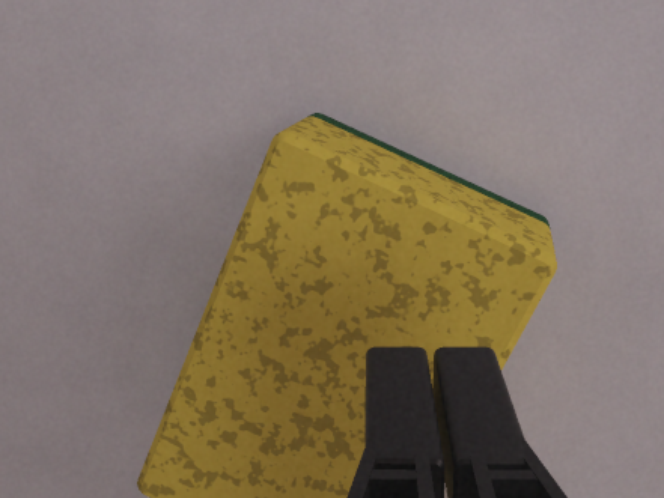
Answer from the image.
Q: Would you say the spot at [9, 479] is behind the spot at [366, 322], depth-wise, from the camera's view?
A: Yes
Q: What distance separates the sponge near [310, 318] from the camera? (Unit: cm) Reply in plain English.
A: Looking through the camera, the sponge near [310, 318] is about 18.9 centimetres away.
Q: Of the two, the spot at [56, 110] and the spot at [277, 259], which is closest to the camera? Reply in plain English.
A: From the camera's viewpoint, the closer of the spot at [56, 110] and the spot at [277, 259] is the spot at [277, 259].
